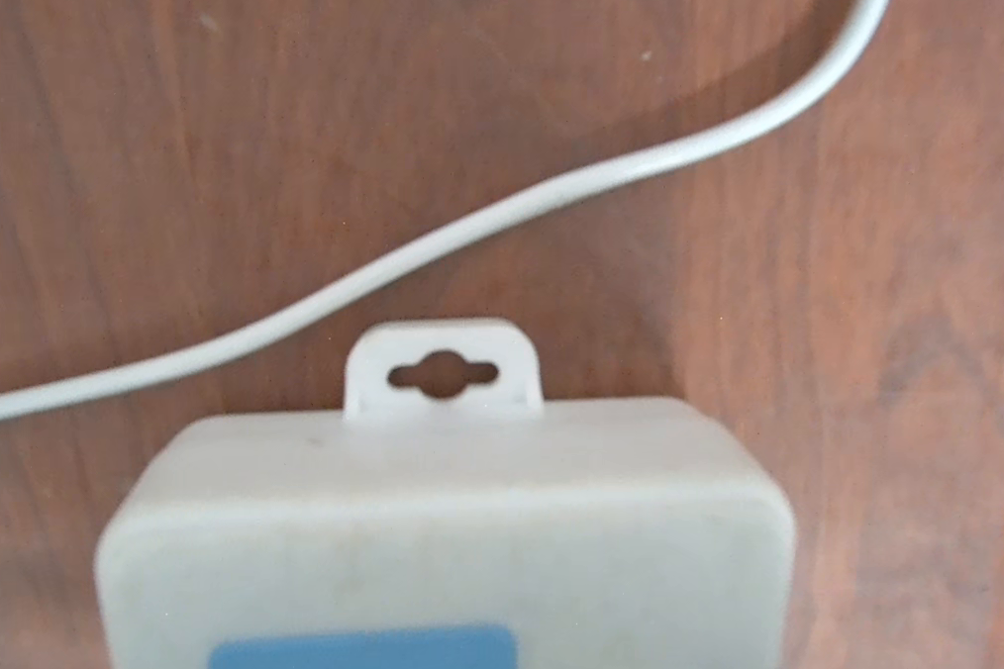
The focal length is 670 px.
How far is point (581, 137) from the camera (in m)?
0.089
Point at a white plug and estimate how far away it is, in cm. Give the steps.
Pixel: (447, 611)
Edge pixels: (102, 609), (783, 609)
Apparent size = 783 - 102 = 681 px
Actual size ≈ 6.9 cm
Distance = focal length × actual size / apparent size = 670 × 6.9 / 681 = 6.8 cm
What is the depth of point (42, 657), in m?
0.103
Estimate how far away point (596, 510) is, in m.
0.066
